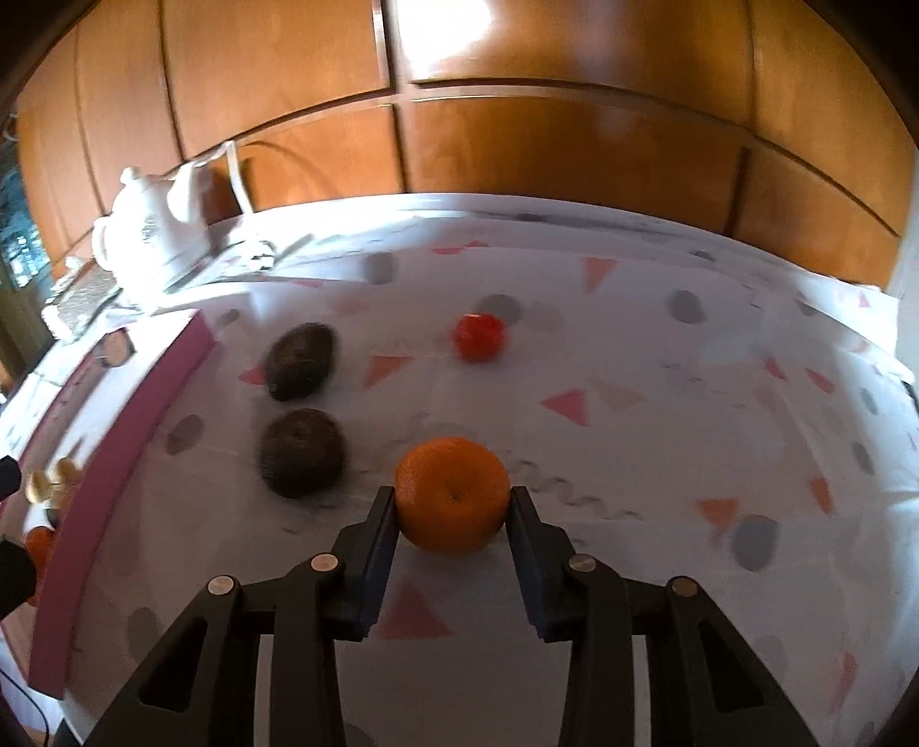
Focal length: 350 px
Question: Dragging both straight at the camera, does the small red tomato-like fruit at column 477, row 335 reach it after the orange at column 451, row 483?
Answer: Yes

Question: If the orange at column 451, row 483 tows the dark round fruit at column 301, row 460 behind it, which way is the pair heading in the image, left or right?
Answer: Right

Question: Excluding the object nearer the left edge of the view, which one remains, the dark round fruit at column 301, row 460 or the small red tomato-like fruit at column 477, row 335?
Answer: The small red tomato-like fruit

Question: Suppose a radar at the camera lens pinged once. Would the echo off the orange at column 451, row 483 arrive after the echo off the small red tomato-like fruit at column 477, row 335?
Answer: No

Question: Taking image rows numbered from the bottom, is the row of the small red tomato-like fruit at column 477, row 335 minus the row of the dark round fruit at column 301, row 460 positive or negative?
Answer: Positive

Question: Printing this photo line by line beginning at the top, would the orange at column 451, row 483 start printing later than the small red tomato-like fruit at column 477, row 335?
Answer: Yes

